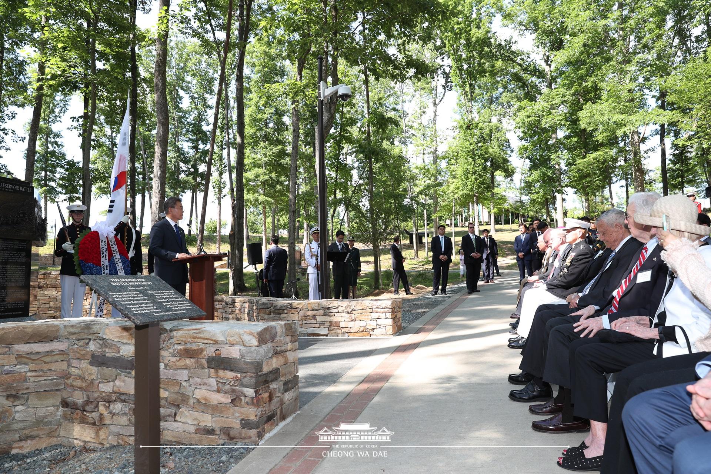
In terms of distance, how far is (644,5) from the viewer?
23.3 metres

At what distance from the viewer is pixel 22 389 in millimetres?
4141

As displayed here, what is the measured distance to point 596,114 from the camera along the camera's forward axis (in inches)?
882

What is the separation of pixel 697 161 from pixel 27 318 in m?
30.6

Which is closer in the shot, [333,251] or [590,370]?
[590,370]

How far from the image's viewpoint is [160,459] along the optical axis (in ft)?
11.0

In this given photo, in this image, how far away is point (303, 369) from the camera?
614 centimetres

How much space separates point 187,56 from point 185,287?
110ft

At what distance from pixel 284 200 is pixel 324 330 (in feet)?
77.4

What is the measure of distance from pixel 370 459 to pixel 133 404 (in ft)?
6.85

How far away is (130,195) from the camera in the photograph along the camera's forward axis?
1809 centimetres

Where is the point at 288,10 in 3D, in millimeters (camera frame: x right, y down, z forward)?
(-1928, -6486, 13742)

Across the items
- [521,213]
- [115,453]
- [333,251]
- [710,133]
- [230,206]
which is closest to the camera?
[115,453]

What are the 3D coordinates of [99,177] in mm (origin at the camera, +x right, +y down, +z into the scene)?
(-11452, -2671, 21391)

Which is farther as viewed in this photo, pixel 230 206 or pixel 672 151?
pixel 672 151

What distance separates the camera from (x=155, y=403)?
3107mm

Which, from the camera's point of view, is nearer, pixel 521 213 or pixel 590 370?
pixel 590 370

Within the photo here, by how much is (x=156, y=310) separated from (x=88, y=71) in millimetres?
14284

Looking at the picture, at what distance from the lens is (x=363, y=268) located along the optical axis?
30.6 m

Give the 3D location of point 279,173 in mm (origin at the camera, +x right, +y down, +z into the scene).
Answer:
(-4699, -3917, 29719)

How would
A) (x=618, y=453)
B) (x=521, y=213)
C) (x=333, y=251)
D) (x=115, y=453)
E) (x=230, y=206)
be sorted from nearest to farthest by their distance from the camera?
(x=618, y=453), (x=115, y=453), (x=333, y=251), (x=230, y=206), (x=521, y=213)

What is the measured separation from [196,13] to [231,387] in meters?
15.3

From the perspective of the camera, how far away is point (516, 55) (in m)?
29.7
